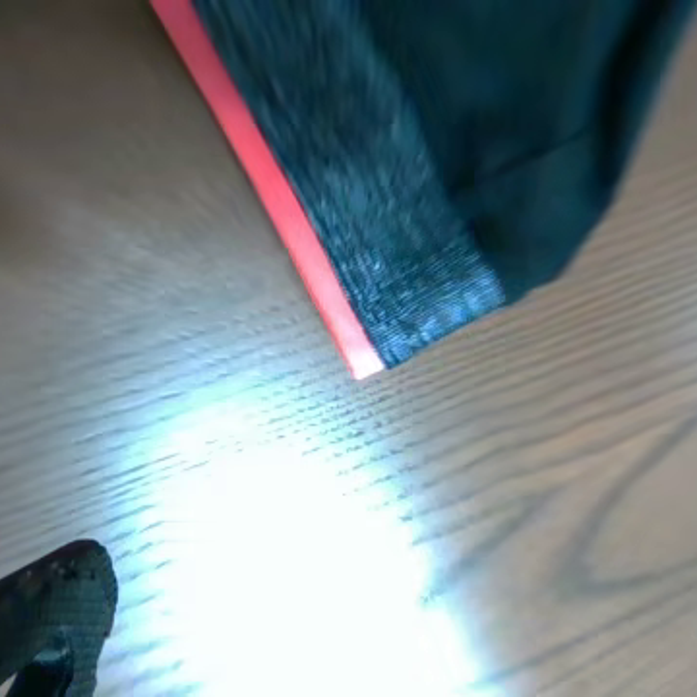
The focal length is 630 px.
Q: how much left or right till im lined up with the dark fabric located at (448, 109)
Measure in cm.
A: right: 1.0
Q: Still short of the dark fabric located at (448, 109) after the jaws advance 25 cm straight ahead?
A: no
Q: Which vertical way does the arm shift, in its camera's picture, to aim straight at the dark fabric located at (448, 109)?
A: up
